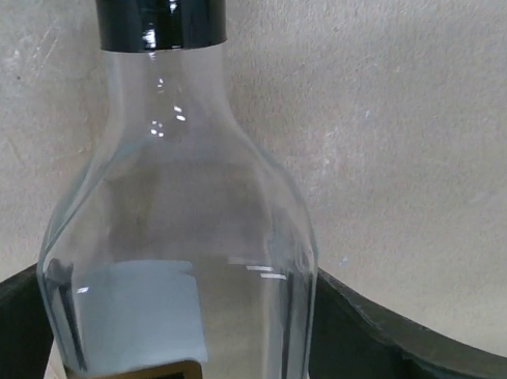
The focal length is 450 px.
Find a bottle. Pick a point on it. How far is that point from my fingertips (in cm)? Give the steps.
Where the fingertips would meet: at (178, 269), depth ~ 14.8 cm
Bottle: at (175, 204), depth ~ 13.3 cm
Ahead = object depth - fingertip depth = 13.3 - 14.8 = -1.5 cm
Right of the fingertips ~ 0.0 cm
Down from the fingertips ~ -2.2 cm
Straight-line distance = sqrt(ahead**2 + right**2 + down**2) = sqrt((-1.5)**2 + 0.0**2 + (-2.2)**2) = 2.7 cm
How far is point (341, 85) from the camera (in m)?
0.14
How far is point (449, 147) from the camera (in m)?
0.15
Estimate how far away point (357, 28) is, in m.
0.14
